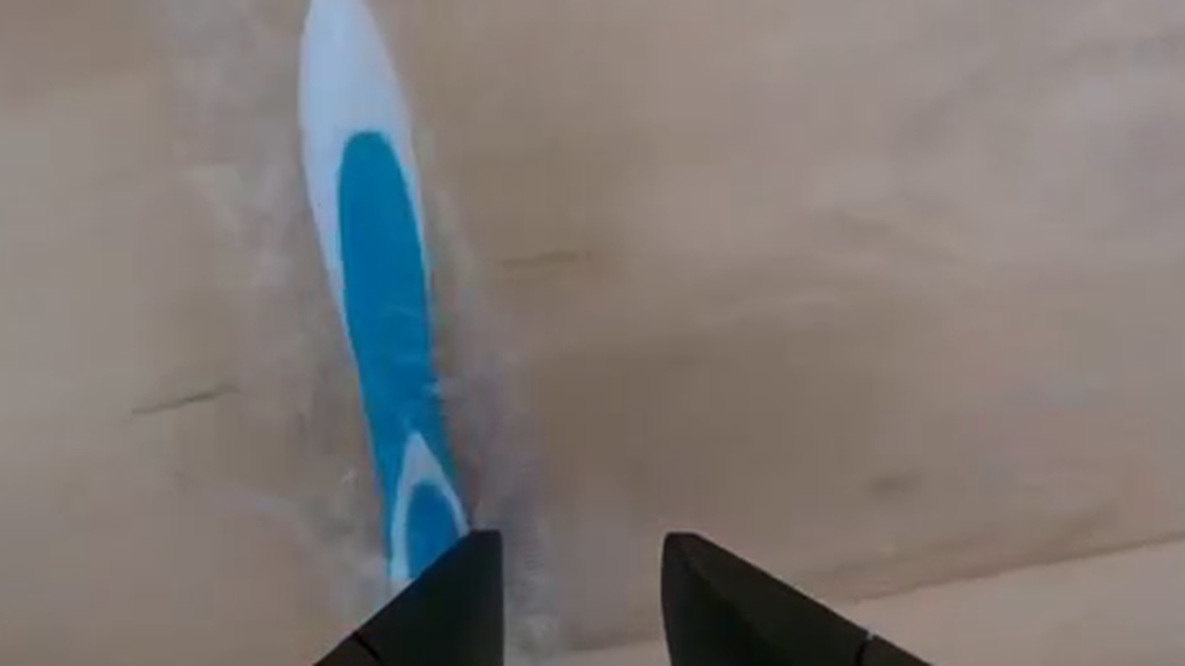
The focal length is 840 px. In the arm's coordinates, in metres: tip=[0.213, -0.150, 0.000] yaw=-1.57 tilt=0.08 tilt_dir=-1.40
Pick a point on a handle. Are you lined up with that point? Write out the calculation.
Handle: pixel (419, 517)
Spot straight below the gripper: (568, 517)
Error right in the picture ≈ -0.022 m
Error up in the picture ≈ 0.000 m
Picture right, in the arm's axes = (cos(yaw), sin(yaw)) = (cos(-1.57), sin(-1.57)) = (0.001, -1.000)
Picture up, in the arm's axes = (-sin(yaw), cos(yaw)) = (1.000, 0.001)
Move = error right · picture right + error up · picture up = -0.022 · (0.001, -1.000) + 0.000 · (1.000, 0.001) = (0.000, 0.022) m
New position = tip + move = (0.213, -0.150) + (0.000, 0.022) = (0.213, -0.128) m
Length of the move = √(0.000² + 0.022²) = 0.022 m
Lined up (within 0.02 m)? 0.022 ≥ 0.02, so no
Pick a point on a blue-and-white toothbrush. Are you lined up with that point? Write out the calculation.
Blue-and-white toothbrush: pixel (375, 267)
Spot straight below the gripper: (568, 517)
Error right in the picture ≈ -0.027 m
Error up in the picture ≈ 0.038 m
Picture right, in the arm's axes = (cos(yaw), sin(yaw)) = (cos(-1.57), sin(-1.57)) = (0.001, -1.000)
Picture up, in the arm's axes = (-sin(yaw), cos(yaw)) = (1.000, 0.001)
Move = error right · picture right + error up · picture up = -0.027 · (0.001, -1.000) + 0.038 · (1.000, 0.001) = (0.038, 0.027) m
New position = tip + move = (0.213, -0.150) + (0.038, 0.027) = (0.251, -0.123) m
Length of the move = √(0.038² + 0.027²) = 0.047 m
Lined up (within 0.02 m)? 0.047 ≥ 0.02, so no
